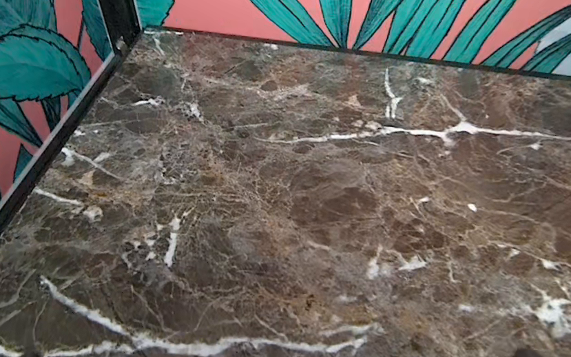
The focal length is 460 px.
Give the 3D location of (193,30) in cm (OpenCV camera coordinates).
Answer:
(-11.4, -17.3, 55.5)

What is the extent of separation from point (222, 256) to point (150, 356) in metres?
0.077

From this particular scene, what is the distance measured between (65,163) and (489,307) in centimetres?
34.7

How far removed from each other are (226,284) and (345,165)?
13.8cm

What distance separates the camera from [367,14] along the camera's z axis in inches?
19.74

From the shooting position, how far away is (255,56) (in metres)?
0.492

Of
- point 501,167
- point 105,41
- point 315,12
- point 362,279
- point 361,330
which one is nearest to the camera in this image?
point 361,330

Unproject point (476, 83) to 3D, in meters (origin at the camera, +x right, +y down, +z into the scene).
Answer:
(0.193, -0.091, 0.466)

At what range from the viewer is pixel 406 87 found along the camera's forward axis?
1.517ft

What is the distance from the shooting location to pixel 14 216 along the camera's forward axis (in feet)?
1.220

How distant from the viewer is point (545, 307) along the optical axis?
0.328 meters

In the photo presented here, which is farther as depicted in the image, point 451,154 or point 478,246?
point 451,154

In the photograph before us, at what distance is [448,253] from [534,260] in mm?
60

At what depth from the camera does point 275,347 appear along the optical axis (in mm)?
311

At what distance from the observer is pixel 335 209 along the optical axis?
1.227 ft

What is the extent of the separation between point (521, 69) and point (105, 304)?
0.470 m

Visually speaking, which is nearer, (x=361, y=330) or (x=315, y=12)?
(x=361, y=330)

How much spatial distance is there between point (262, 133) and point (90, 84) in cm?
24.6

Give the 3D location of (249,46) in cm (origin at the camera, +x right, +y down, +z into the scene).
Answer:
(-4.1, -13.9, 50.3)

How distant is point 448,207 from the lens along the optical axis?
0.375 meters

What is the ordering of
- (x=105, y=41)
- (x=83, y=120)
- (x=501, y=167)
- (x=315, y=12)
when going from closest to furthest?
(x=501, y=167) < (x=83, y=120) < (x=315, y=12) < (x=105, y=41)

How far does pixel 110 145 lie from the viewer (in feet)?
1.362
